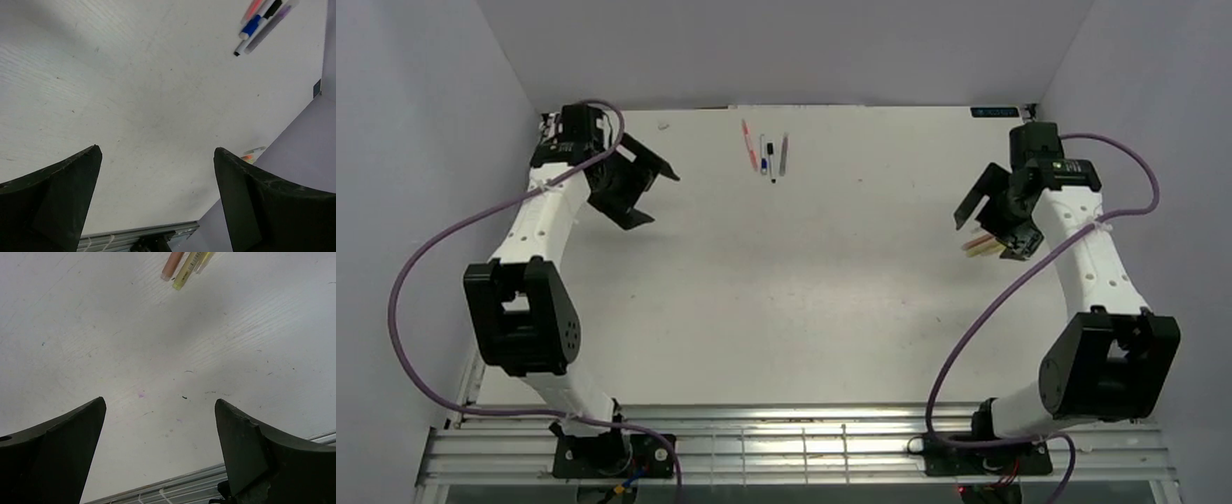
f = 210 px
find the forward offset of the blue cap @ (251,26) from the fingertips along the approach axis
Give it in inches. Round it.
10 inches
left or right of the jaws: the blue cap @ (251,26)
right
